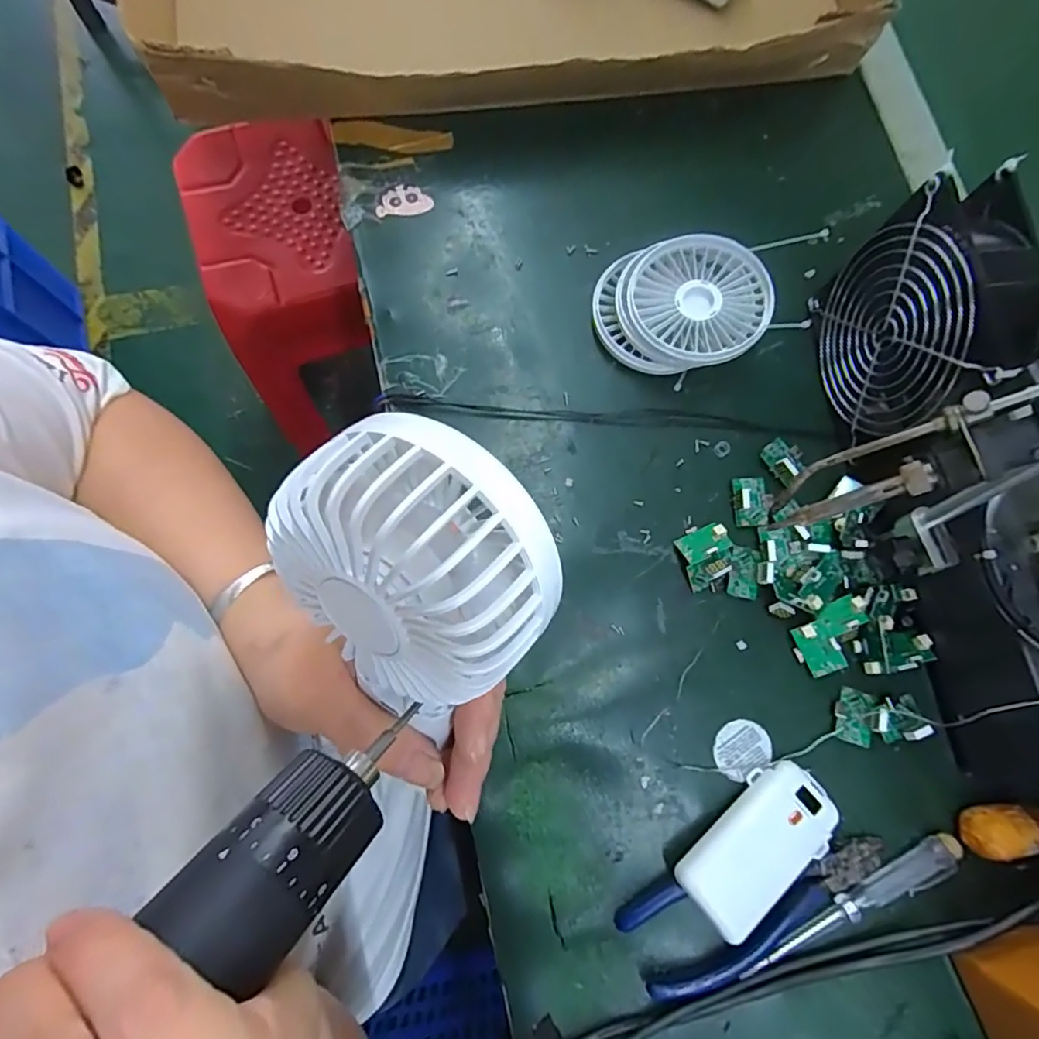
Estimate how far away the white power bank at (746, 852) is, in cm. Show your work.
Opposite edges: (820, 784), (702, 910)
Actual span ~ 9.6 cm
Span in pixels = sqrt((820 - 702)**2 + (910 - 784)**2) = 173 px
Focal length ~ 570 px
Distance = focal length * actual span / span in pixels = 570 * 9.6 / 173 = 31.6 cm
